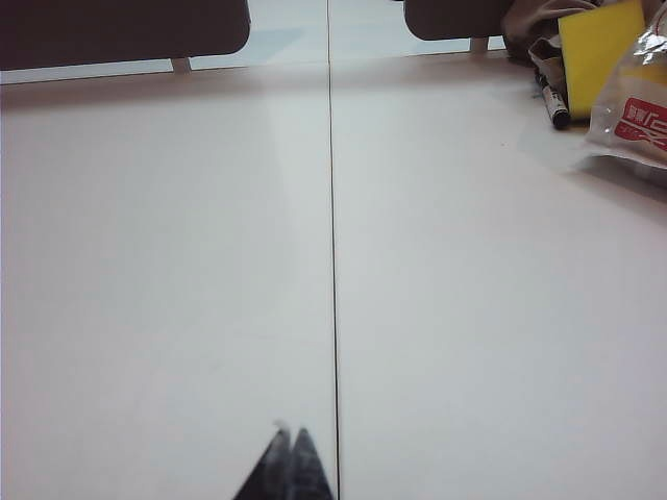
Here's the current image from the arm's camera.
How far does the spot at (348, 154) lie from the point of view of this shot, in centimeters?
42.6 cm or so.

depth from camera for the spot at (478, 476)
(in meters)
The spot at (478, 476) sits about 0.195 m away.

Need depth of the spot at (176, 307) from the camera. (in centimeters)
Approximately 28.5 cm.

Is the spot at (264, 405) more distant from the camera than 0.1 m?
Yes.

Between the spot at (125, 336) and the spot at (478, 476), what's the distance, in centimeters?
19.8 cm

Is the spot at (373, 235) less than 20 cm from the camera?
No.

